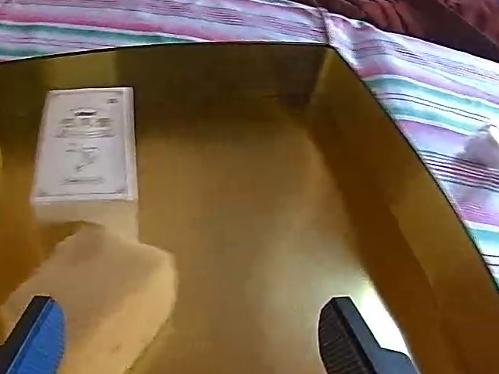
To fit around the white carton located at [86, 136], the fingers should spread 2.1in.
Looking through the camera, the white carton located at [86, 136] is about 10.1in away.
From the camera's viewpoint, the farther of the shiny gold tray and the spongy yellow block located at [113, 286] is the shiny gold tray.
